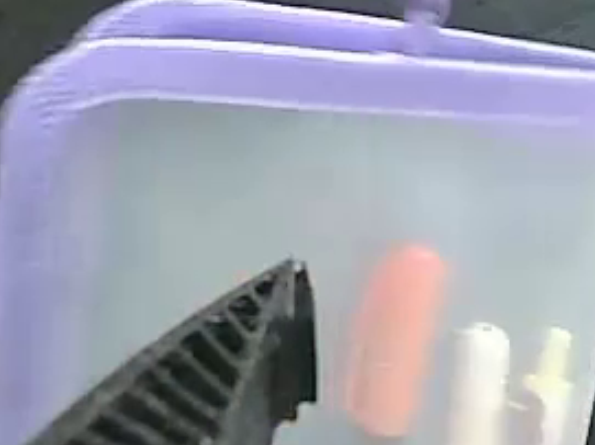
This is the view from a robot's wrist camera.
camera distance difference point column 7, row 40 vs point column 150, row 369 = 12 in
line length point column 45, row 25 to point column 150, row 369 = 13 in
point column 517, row 9 distance from lens = 19 in
